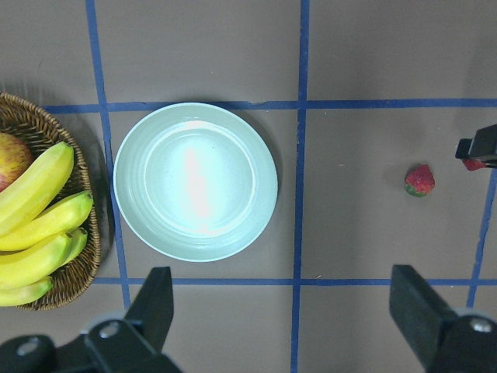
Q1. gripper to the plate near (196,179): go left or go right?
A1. Left

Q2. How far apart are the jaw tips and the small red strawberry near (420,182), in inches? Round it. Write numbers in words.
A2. Thirteen inches

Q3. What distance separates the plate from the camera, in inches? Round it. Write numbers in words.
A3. Eighteen inches

